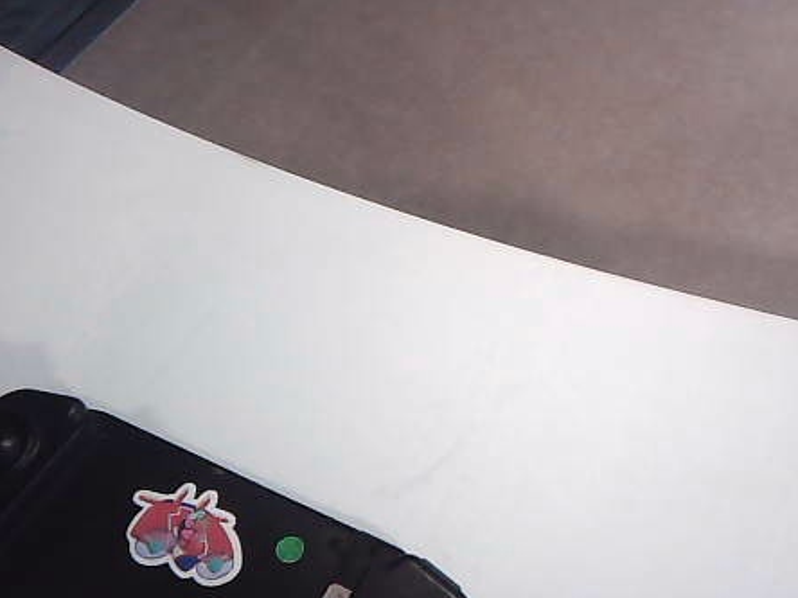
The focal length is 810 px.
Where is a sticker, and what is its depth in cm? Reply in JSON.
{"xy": [177, 530], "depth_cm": 29.2}
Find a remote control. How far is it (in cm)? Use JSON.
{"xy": [58, 534], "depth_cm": 29.2}
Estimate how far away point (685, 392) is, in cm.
34.8
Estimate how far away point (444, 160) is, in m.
1.433
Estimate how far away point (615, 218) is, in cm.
133.6
